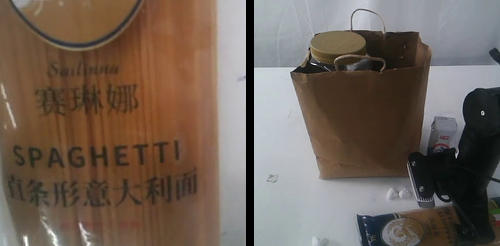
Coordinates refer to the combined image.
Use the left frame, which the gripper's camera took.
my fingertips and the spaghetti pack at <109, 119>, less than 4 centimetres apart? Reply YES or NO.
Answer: YES
